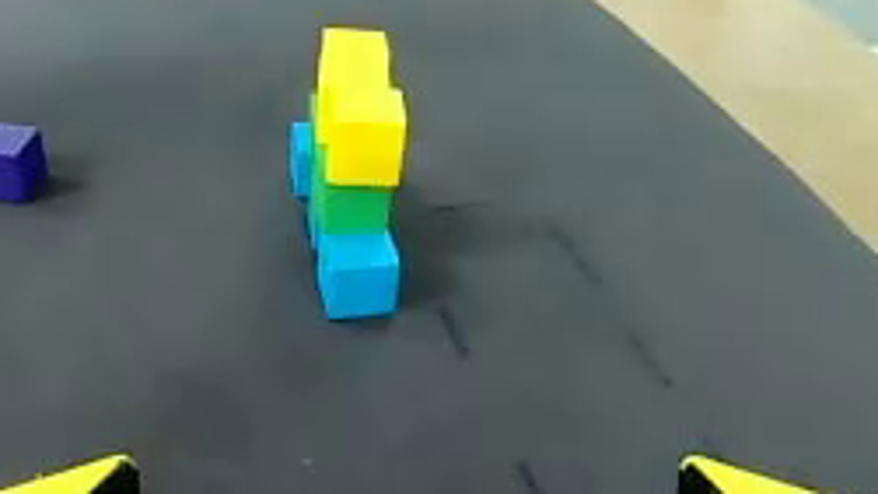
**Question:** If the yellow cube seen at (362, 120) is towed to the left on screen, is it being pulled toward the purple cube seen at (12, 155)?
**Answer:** yes

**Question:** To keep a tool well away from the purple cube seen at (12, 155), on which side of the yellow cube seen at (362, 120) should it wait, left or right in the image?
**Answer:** right

